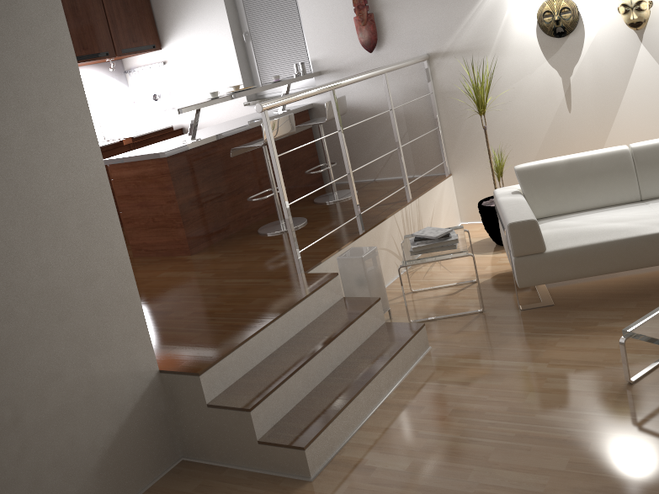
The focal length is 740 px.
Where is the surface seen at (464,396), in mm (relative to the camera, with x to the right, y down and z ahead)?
(642, 705, 3595)

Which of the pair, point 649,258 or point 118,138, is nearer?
point 649,258

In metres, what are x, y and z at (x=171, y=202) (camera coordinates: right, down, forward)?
(-1.15, -0.33, 5.42)

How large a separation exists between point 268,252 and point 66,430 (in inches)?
85.6

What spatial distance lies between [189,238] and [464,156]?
2369 millimetres

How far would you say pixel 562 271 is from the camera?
4.13m

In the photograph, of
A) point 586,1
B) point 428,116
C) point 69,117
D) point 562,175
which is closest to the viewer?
point 69,117

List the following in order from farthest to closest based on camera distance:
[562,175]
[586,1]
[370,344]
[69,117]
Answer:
[586,1], [562,175], [370,344], [69,117]

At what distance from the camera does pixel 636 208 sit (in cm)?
443

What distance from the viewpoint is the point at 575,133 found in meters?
5.59

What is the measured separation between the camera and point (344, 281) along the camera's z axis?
180 inches

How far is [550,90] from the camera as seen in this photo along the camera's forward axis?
5574mm

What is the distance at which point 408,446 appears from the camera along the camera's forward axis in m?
3.31

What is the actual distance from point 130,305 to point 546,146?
367 centimetres

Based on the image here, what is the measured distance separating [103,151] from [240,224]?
1.86 meters

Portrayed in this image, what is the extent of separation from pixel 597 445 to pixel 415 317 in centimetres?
176

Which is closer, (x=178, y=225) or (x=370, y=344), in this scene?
(x=370, y=344)

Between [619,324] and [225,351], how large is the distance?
6.74ft

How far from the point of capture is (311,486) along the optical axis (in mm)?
3193

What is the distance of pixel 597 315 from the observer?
4.10 meters

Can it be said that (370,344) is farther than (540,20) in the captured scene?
No

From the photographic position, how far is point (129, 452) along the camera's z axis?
3401mm

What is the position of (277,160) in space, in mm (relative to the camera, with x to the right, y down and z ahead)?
(-307, -510, 4318)
